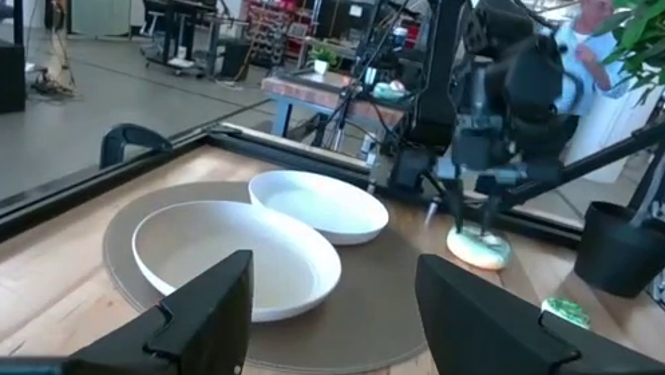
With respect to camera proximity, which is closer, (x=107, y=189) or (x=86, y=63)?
(x=107, y=189)

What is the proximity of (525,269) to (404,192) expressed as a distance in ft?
0.750

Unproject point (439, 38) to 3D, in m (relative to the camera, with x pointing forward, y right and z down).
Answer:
(0.712, 0.170, -0.239)

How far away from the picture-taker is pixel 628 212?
2.185 ft

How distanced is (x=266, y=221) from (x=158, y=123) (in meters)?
3.691

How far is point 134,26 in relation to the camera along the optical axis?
17.336 ft

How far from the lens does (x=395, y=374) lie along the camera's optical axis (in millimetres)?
354

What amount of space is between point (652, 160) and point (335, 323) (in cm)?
57.6

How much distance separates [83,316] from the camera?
1.057 ft

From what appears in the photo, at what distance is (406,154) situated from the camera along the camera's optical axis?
737mm

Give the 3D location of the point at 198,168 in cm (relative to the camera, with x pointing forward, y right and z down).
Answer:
(67.9, -21.3, -3.1)

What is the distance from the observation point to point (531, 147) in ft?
1.649

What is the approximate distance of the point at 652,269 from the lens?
0.599m

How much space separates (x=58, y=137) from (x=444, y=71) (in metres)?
3.182

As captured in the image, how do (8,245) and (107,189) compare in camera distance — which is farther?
(107,189)

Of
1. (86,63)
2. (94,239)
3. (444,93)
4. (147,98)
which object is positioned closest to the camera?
(94,239)

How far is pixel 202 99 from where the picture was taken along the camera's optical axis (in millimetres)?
4984

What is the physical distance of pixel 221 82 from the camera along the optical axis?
17.934 ft

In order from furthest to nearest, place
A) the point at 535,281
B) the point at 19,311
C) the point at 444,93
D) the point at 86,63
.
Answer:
1. the point at 86,63
2. the point at 444,93
3. the point at 535,281
4. the point at 19,311

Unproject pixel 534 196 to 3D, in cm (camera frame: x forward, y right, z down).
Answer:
(73.2, 33.1, 1.5)

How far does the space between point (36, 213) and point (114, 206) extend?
0.284ft

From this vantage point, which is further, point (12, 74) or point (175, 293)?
point (12, 74)

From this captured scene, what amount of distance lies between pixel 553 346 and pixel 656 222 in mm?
717
